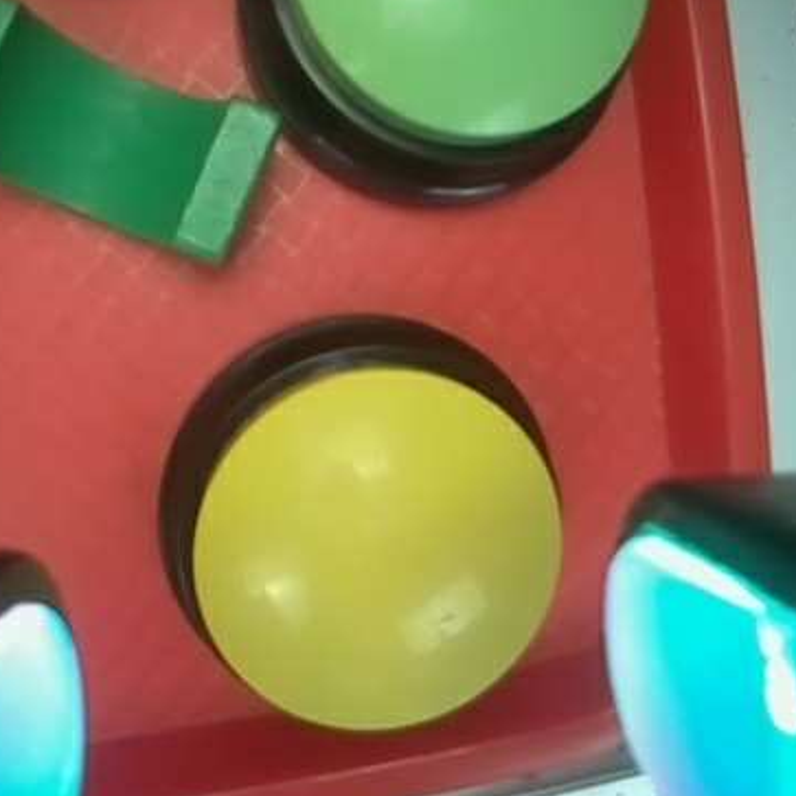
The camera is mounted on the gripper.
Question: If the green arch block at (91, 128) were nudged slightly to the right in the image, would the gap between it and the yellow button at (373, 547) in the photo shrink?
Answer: yes

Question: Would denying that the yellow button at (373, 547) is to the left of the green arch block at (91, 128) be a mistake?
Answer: no

